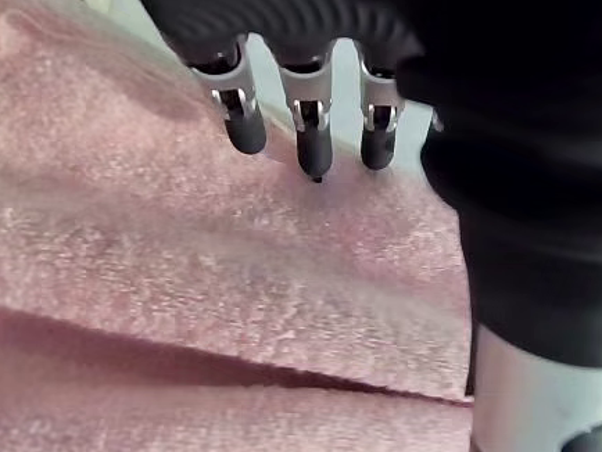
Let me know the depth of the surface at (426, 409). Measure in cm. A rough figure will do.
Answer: 13cm or so.
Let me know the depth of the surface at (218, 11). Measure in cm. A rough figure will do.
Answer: Roughly 8cm.
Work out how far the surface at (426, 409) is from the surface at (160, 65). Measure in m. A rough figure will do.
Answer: ~0.17m
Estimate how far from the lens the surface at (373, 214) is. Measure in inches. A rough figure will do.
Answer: I'd estimate 7in.
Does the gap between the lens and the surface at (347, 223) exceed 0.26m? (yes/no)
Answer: no
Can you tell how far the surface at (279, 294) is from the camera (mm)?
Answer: Its depth is about 137mm.
